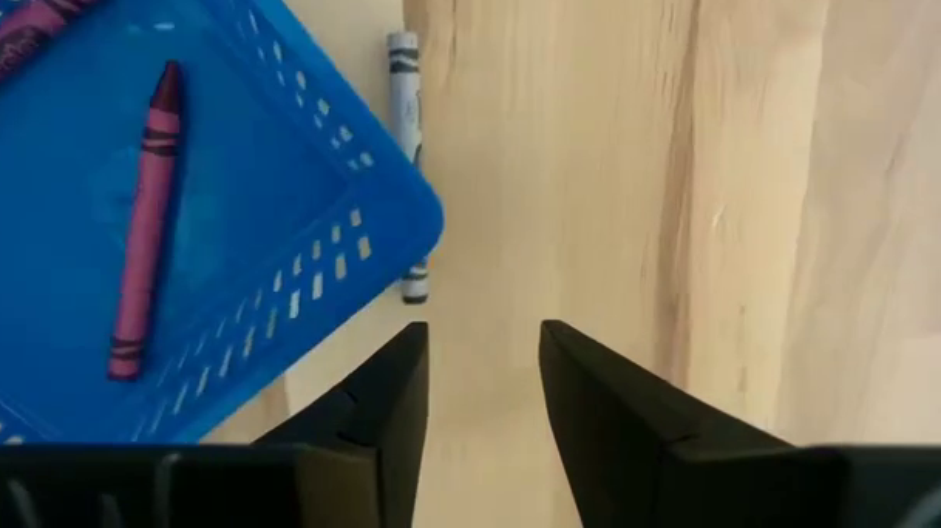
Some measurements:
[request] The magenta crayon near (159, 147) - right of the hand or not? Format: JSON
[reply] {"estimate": false}
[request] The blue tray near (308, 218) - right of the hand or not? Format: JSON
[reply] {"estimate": false}
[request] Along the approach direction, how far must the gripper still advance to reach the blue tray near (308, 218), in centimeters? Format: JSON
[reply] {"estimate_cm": 4.7}
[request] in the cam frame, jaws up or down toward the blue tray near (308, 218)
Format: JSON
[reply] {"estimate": "up"}
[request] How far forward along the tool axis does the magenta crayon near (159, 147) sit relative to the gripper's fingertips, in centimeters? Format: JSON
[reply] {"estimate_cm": 3.8}
